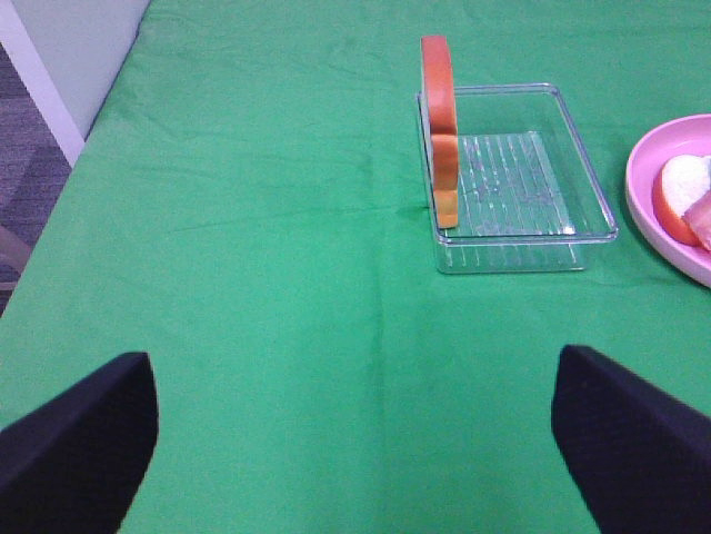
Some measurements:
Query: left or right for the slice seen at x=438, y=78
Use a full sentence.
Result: In this image, the slice seen at x=438, y=78 sits on the gripper's right.
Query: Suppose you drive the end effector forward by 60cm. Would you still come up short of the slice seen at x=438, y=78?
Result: No.
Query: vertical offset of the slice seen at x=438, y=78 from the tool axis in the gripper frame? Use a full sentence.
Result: Measured in the wrist cam image, the slice seen at x=438, y=78's vertical distance from the end effector's aim line is 4cm up.
